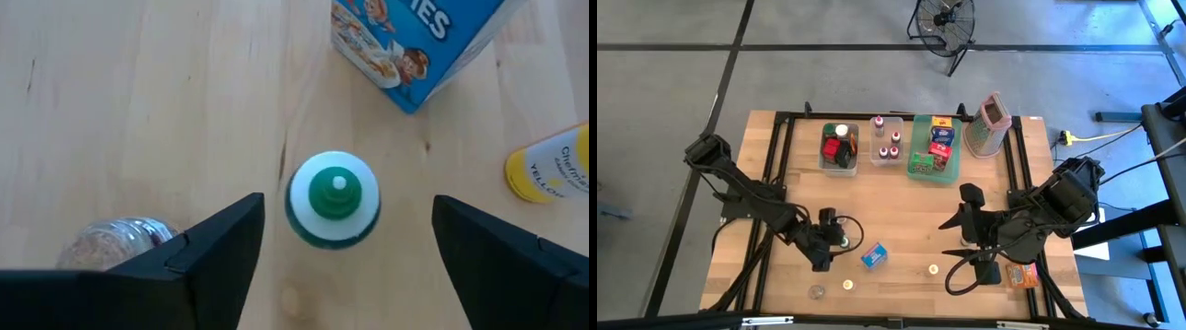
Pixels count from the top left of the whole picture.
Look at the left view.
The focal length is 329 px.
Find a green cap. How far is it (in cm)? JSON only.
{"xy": [333, 198], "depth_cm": 9.3}
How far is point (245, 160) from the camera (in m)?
0.198
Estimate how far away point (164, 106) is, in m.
0.205
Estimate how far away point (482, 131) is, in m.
0.203
